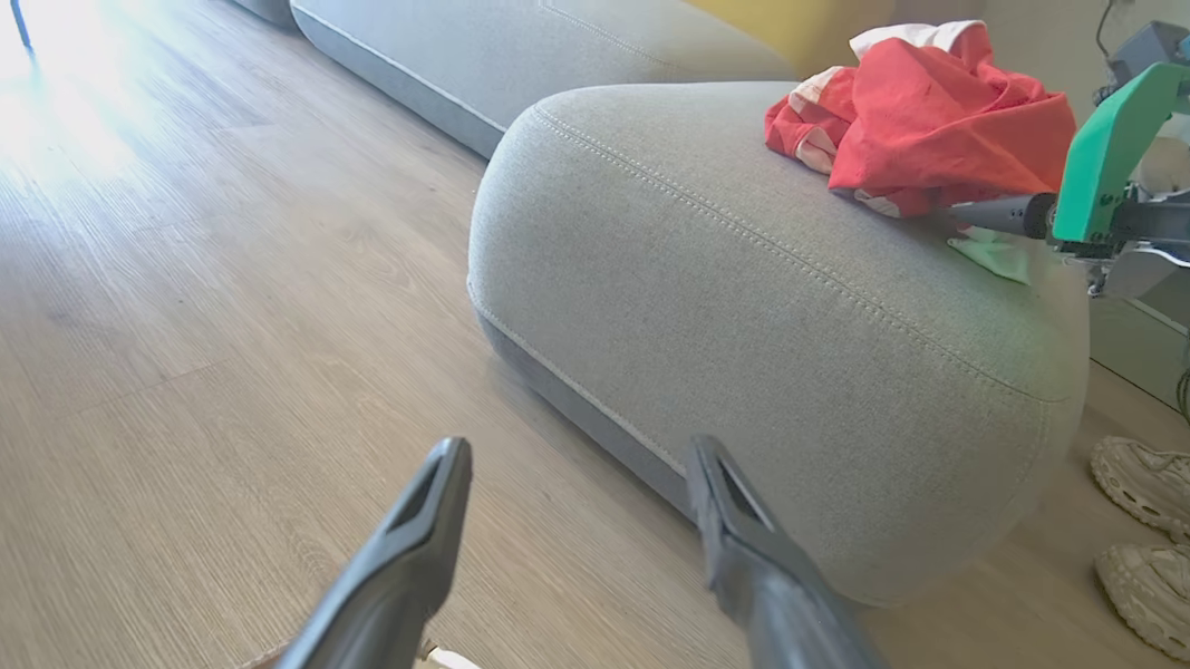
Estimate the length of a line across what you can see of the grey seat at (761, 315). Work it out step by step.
True size ≈ 53.8 cm
Edge pixels: (498, 149), (1043, 493)
Size in pixels = sqrt((1043 - 498)^2 + (493 - 149)^2) = 644 px
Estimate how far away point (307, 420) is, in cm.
58.8
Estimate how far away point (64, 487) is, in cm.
46.9
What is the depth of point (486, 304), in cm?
60.5
